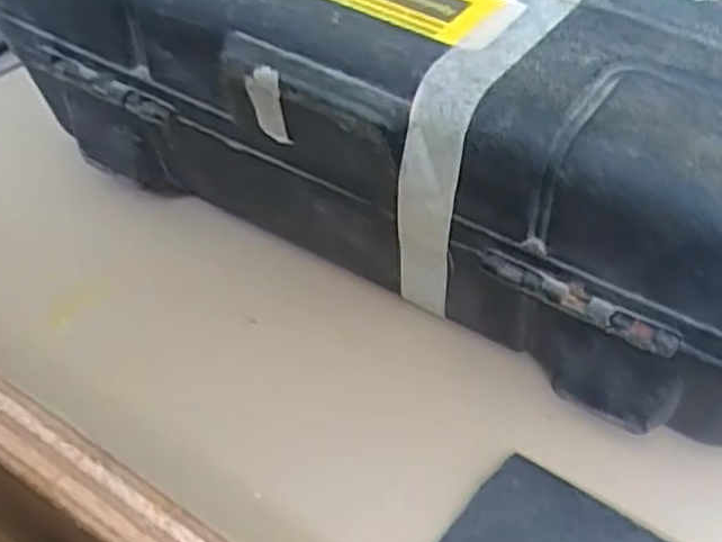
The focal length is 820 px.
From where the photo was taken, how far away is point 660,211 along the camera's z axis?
0.200 metres

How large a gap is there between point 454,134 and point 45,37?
16.6cm

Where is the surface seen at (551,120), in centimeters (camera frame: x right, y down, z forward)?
(5.2, -4.0, 21.6)

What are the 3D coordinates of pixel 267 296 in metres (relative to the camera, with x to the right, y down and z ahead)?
(-0.033, 0.010, 0.318)

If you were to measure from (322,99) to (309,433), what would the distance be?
11.0 centimetres

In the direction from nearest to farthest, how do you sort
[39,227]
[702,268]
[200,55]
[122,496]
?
[702,268], [122,496], [200,55], [39,227]

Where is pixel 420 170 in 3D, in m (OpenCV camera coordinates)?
(0.019, -0.029, 0.242)

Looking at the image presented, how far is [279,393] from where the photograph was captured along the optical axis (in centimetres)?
29.1

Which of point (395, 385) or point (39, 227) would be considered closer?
point (395, 385)

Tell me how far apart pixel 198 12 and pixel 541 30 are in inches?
4.12

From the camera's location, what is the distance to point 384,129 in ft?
0.767

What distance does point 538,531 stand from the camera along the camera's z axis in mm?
238

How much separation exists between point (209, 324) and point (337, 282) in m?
0.049

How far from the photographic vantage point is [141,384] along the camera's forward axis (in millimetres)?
298

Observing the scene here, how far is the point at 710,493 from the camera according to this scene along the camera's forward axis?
0.815 feet

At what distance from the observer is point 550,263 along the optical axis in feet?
0.761

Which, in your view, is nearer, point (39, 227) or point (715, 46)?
point (715, 46)

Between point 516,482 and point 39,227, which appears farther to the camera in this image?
point 39,227

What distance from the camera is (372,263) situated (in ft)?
0.970

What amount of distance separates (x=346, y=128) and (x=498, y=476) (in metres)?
0.116

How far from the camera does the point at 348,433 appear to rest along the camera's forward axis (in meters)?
0.278

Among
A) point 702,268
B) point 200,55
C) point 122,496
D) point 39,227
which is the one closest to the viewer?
point 702,268
